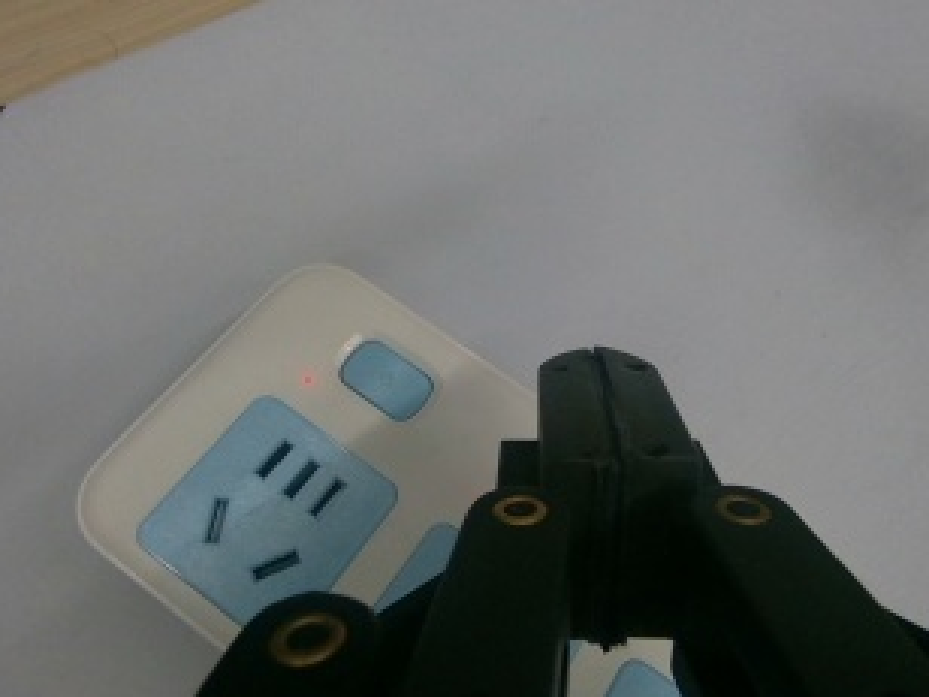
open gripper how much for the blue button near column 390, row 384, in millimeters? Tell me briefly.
It measures about 10mm.

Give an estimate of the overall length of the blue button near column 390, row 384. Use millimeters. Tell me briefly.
18mm or so.

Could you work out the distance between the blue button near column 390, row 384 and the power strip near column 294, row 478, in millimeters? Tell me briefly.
25mm

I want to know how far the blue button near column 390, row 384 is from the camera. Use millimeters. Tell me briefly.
About 130mm.

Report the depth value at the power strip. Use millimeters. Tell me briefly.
About 120mm.

